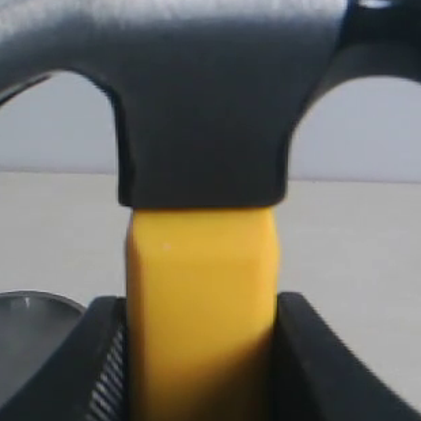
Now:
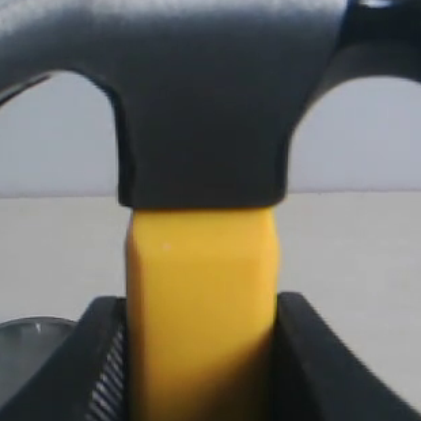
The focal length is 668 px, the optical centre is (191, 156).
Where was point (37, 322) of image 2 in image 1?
[26, 296]
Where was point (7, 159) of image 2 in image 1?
[2, 132]
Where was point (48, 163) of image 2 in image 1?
[43, 138]
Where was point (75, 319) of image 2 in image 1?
[64, 296]
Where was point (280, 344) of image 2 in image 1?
on the gripper
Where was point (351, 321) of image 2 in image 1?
[340, 311]
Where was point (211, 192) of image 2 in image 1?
moved
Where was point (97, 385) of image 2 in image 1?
on the gripper
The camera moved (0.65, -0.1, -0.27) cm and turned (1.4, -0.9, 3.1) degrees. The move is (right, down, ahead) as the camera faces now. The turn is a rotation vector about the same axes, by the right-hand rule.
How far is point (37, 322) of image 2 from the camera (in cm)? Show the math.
Same point in image 1: (26, 296)
Lens distortion: small
Corrected for the turn = (26, 296) rotated by (-1.4, 0.9, -3.1) degrees = (44, 321)
Shift in x = 44 - 37 = 7 px, too small to triangulate
Depth by eye ≈ 52.7 cm
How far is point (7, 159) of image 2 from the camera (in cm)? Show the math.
Same point in image 1: (2, 132)
Lens distortion: small
Corrected for the turn = (2, 132) rotated by (-1.4, 0.9, -3.1) degrees = (13, 158)
Shift in x = 13 - 7 = 6 px, too small to triangulate
Depth by eye ≈ 63.7 cm
